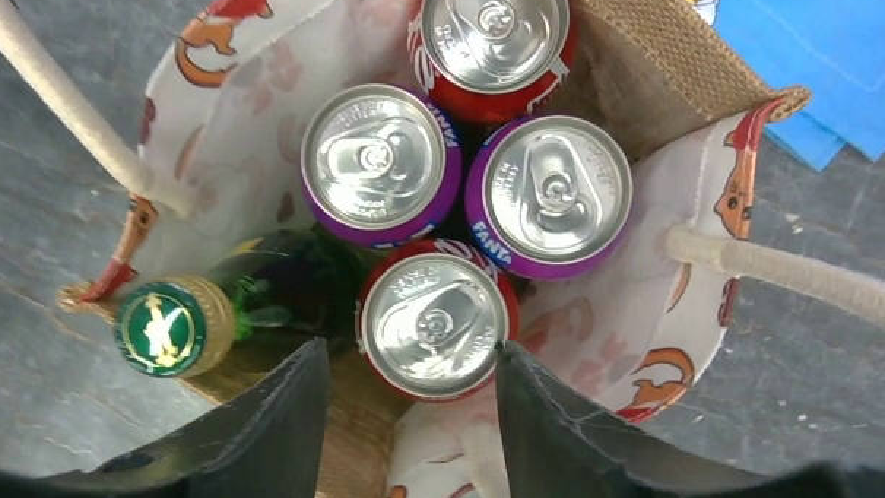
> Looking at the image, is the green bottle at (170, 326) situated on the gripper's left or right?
Left.
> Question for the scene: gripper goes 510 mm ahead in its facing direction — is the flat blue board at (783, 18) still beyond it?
Nope.
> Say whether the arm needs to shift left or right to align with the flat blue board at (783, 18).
Right.
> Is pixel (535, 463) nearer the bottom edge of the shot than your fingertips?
Yep.
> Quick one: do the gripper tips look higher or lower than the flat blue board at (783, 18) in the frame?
Lower.
